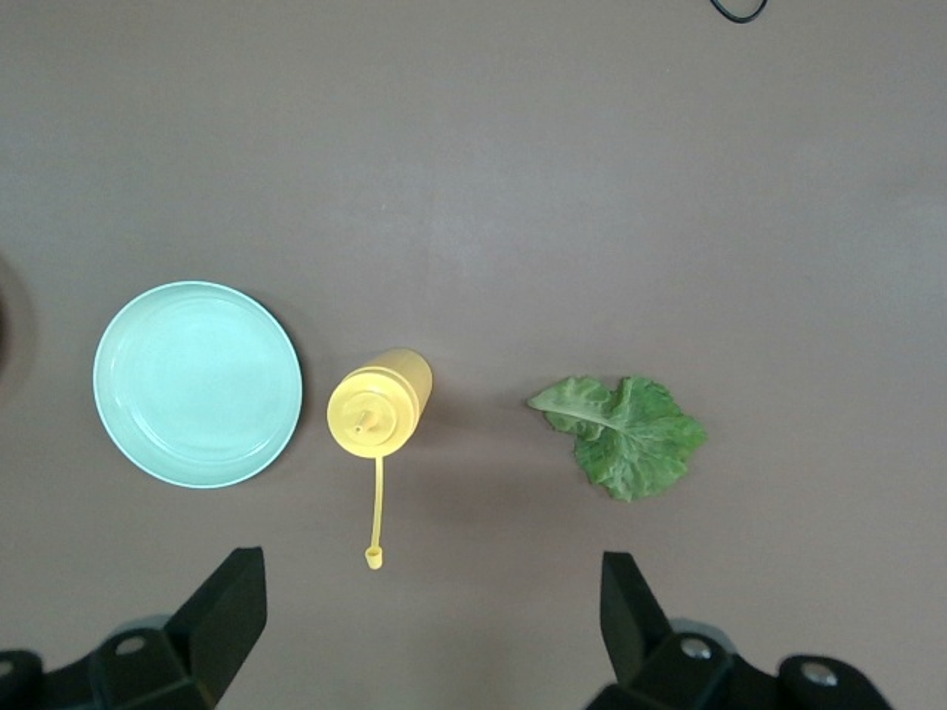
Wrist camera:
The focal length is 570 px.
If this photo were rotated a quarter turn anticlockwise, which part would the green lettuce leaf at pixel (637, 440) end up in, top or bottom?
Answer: top
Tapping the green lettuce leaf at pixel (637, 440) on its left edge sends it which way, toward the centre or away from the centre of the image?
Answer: away from the centre
